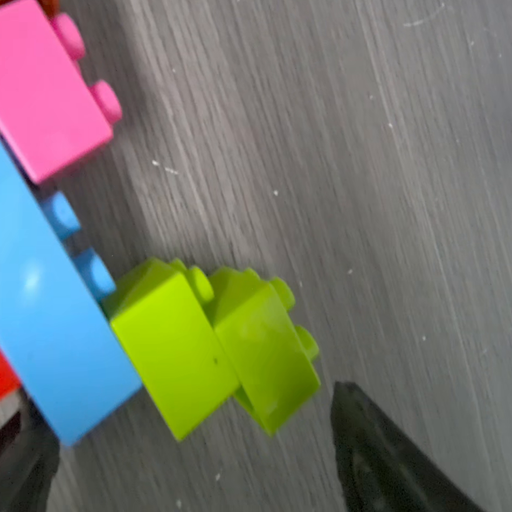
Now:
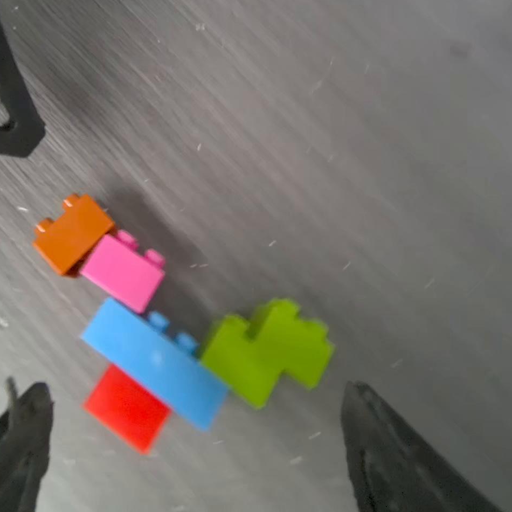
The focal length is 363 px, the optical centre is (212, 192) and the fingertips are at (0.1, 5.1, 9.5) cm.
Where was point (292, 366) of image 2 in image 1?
[253, 387]
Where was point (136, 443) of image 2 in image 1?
out of view
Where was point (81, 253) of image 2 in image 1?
out of view
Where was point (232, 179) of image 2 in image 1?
[265, 72]
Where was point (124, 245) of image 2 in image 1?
[62, 43]
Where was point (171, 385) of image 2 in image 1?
[35, 339]
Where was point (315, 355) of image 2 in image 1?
[292, 383]
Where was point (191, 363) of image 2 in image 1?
[92, 316]
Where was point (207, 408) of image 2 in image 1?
[88, 407]
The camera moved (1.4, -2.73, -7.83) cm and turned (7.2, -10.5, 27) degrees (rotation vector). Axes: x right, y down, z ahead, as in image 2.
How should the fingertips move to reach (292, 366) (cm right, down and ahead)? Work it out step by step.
Match in image 1: (253, 387)
Lens distortion: small
With the camera's turn undone = (253, 387) rotated by (-7.2, 10.5, -27) degrees = (436, 400)
Shift in x = 436 − 292 = 144 px
Pixels from centre = 436 − 212 = 224 px
Depth = (focal length × move right − pixels from centre × move ahead) / shift = (363 × 1.4 − 224 × (-7.83)) / 144 = (508.2 − (-1753.92)) / 144 = 2262.12 / 144 = 15.7 cm
Right of the camera ≈ 3.5 cm
Down from the camera ≈ 7.1 cm
From the fingertips = (right, down, depth) − fingertips = (3.5, 7.1, 15.7) − (0.1, 5.1, 9.5) = (3.4, 2.0, 6.2) cm
Would closing now pinch that exact spot? no
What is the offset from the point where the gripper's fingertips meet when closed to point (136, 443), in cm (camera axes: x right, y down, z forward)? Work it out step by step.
Match in image 1: out of view, so can't triangulate
Estimated depth ≈ 15.4 cm
Right of the camera ≈ -3.2 cm
Down from the camera ≈ 10.0 cm
From the fingertips = (right, down, depth) − fingertips = (-3.2, 10.0, 15.4) − (0.1, 5.1, 9.5) = (-3.3, 4.9, 5.9) cm
Would closing now pinch that exact spot? no
